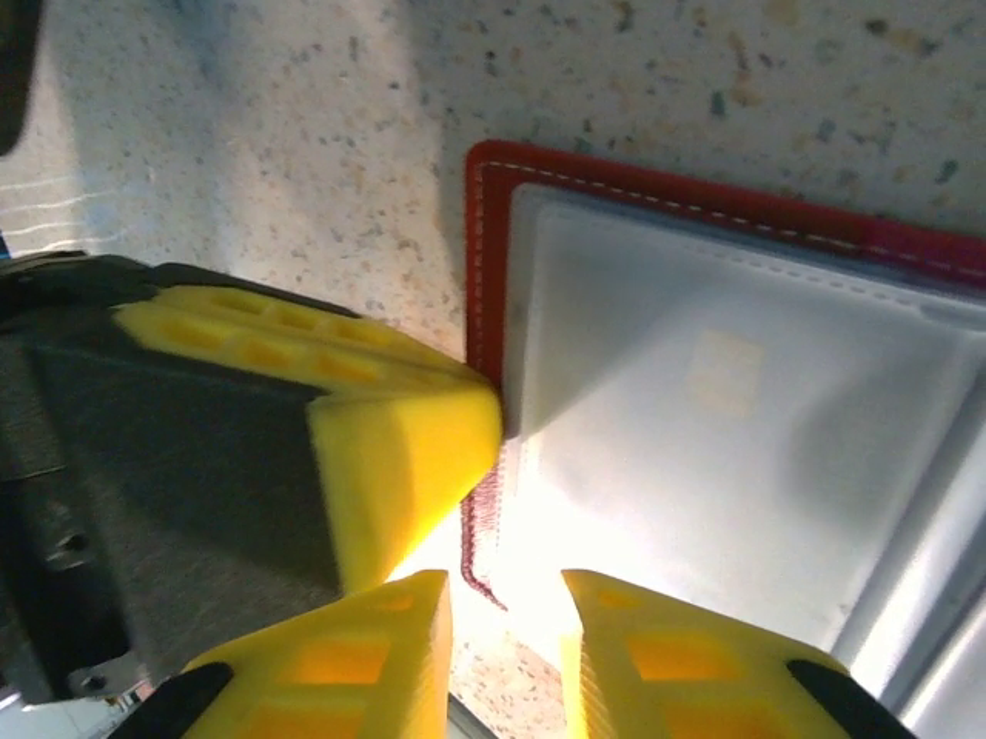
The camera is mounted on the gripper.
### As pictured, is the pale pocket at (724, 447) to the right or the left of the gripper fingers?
Right

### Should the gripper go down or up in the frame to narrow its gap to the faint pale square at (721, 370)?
Up

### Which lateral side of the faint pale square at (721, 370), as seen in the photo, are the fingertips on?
Left

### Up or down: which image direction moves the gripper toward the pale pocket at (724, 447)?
Up

